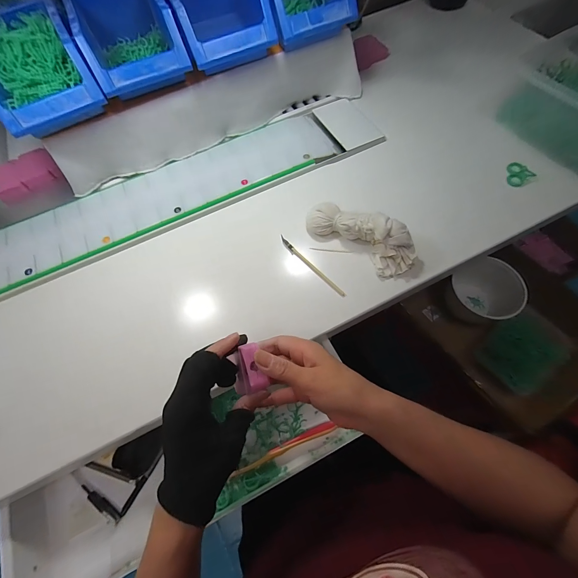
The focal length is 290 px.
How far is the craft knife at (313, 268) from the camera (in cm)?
40.7
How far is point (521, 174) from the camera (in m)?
0.444
